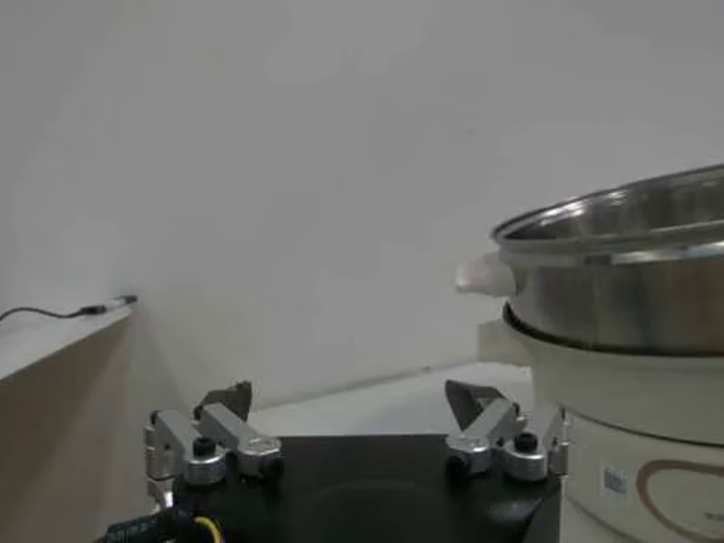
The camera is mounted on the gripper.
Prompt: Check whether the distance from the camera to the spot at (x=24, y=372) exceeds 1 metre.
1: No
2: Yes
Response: 1

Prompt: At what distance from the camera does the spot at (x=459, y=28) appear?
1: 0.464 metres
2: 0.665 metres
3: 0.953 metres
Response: 2

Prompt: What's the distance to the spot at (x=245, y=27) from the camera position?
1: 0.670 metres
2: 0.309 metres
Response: 1

